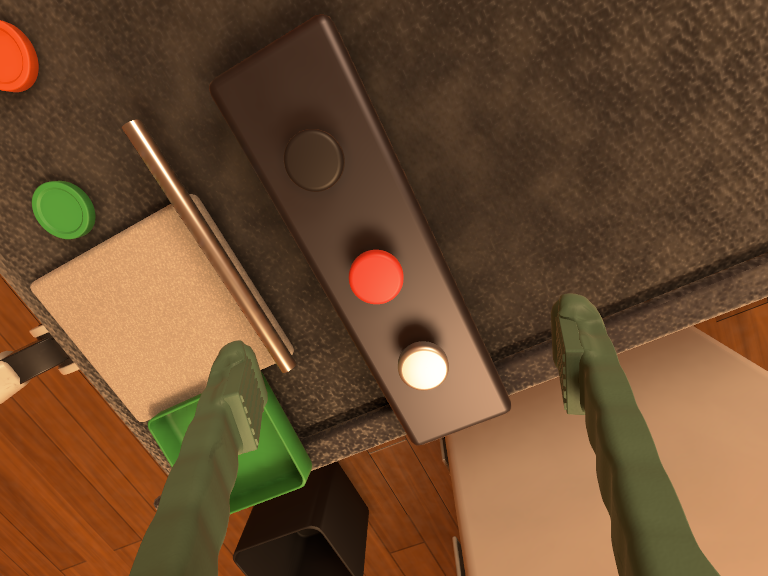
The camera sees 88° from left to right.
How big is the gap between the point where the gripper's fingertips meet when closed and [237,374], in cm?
6.7

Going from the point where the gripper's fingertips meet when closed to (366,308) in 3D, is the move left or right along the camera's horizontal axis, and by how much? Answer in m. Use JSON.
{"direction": "left", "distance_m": 0.023}

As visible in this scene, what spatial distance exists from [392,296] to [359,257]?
0.041 meters

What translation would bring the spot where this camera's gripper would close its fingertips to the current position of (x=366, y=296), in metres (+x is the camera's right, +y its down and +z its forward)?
(-0.022, -0.020, 0.146)

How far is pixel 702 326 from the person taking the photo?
1.148m

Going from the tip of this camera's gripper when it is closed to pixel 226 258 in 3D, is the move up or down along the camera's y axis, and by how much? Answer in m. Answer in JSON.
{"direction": "up", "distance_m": 0.053}

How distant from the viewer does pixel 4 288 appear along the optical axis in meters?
1.201

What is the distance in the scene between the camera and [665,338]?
956mm

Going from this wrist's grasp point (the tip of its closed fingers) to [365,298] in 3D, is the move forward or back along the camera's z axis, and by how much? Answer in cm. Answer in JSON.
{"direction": "forward", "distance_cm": 14.7}

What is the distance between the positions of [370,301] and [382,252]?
4.1 cm

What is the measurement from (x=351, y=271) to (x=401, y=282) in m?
0.040

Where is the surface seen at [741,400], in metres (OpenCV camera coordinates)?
(0.652, 0.205, 0.730)

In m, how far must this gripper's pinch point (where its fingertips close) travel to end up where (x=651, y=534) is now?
0.112

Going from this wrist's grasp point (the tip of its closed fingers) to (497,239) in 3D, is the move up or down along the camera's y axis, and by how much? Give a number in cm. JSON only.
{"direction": "up", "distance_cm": 7.2}

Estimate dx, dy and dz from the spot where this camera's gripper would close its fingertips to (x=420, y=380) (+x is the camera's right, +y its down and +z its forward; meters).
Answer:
(0.024, 0.052, 0.170)

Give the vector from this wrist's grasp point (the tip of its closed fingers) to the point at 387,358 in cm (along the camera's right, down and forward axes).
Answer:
(-0.4, 3.8, 19.8)

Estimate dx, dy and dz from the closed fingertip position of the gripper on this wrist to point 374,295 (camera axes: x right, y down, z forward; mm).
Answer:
(-15, -21, 146)

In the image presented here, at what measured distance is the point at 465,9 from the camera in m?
0.309

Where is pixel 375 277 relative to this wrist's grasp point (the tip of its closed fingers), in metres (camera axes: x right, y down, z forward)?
(-0.014, -0.036, 0.141)

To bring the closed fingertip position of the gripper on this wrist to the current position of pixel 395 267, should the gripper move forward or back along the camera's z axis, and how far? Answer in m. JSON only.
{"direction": "forward", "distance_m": 0.137}
